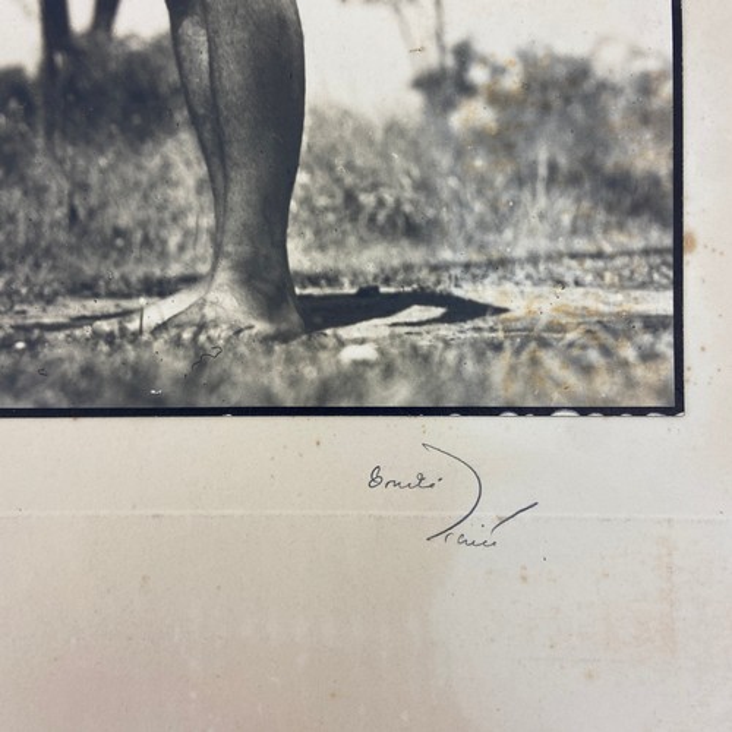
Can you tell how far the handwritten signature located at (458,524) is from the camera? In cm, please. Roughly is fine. 29
